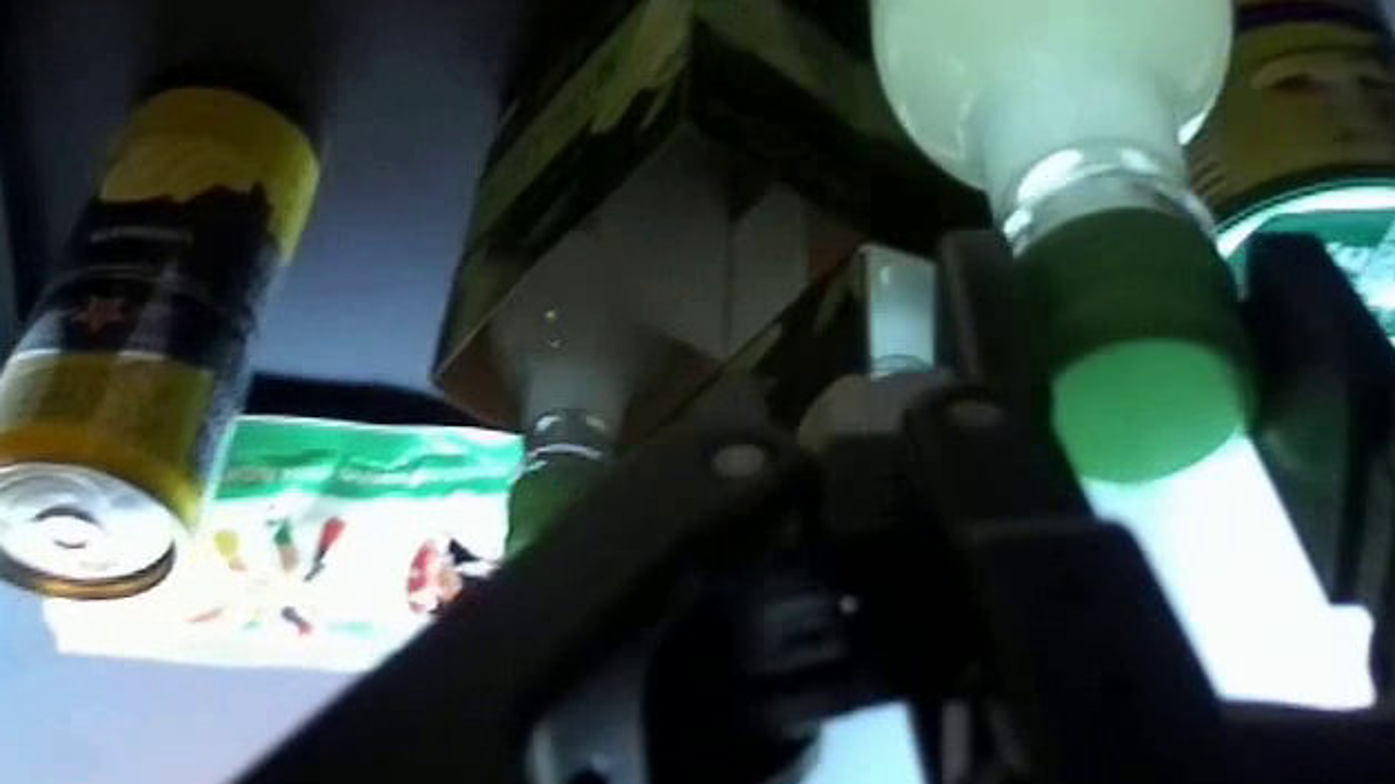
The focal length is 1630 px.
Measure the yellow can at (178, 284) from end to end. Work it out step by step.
Actual size ≈ 14.4 cm
Edge pixels: (27, 588), (268, 107)
Size in pixels = √((268 − 27)² + (588 − 107)²) = 538 px
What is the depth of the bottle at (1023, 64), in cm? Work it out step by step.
Actual size ≈ 4.4 cm
Edge pixels: (881, 75), (1226, 49)
Size in pixels = √((1226 − 881)² + (75 − 49)²) = 346 px
Distance from the camera = focal length × actual size / size in pixels = 1630 × 4.4 / 346 = 20.7 cm
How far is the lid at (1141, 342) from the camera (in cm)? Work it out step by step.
Actual size ≈ 2.7 cm
Edge pixels: (1111, 212), (1172, 473)
Size in pixels = √((1172 − 1111)² + (473 − 212)²) = 268 px
Distance from the camera = focal length × actual size / size in pixels = 1630 × 2.7 / 268 = 16.4 cm
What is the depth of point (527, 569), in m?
0.11
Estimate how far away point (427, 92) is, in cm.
48.6
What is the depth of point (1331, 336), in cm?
14.6
